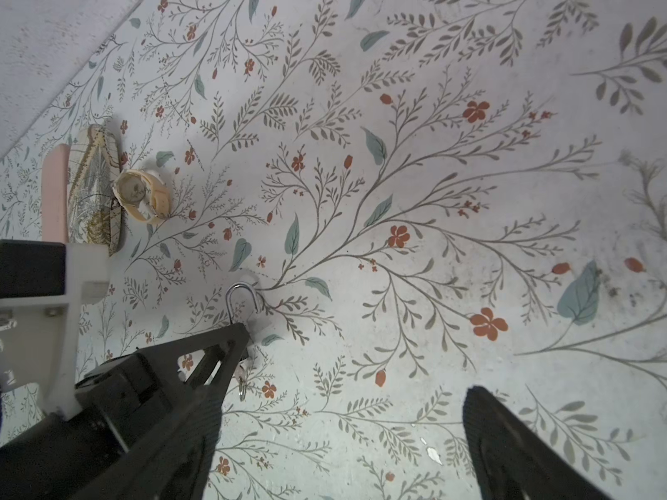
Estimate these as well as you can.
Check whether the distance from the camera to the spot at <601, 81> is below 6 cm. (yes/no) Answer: No.
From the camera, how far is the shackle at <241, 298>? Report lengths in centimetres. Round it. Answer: 26 cm.
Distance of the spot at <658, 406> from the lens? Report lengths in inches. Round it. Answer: 5 in.
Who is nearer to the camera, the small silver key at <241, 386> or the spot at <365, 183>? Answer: The spot at <365, 183>.
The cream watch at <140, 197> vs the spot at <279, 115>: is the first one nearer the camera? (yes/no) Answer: No.
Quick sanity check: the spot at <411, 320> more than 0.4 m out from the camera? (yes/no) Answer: No.
